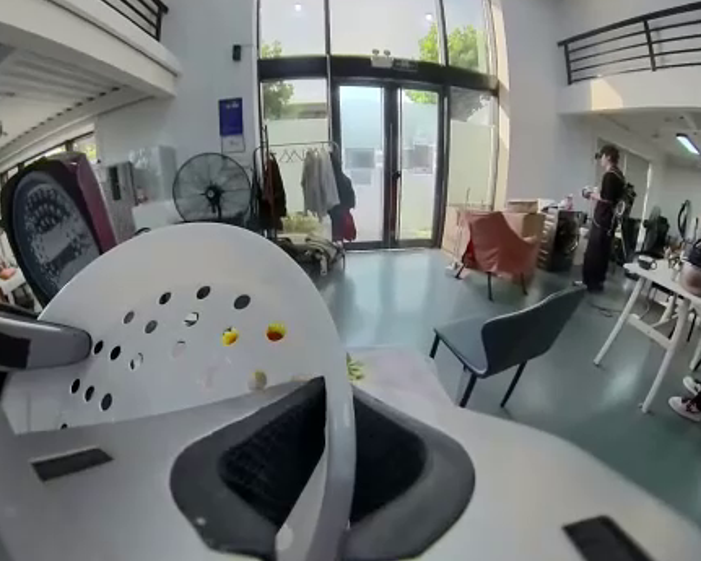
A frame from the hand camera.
the grey chair at (521,330) z distance from camera:
0.75 m
nearer to lens (the spot at pixel (446,230) / the spot at pixel (207,95)):
the spot at pixel (207,95)
the spot at pixel (451,366) distance from viewpoint:
1.53 m
depth at the spot at pixel (527,324):
0.73 m
the spot at pixel (182,60) distance from viewpoint:
1.94 m
distance from camera to the spot at pixel (544,226):
2.58 m
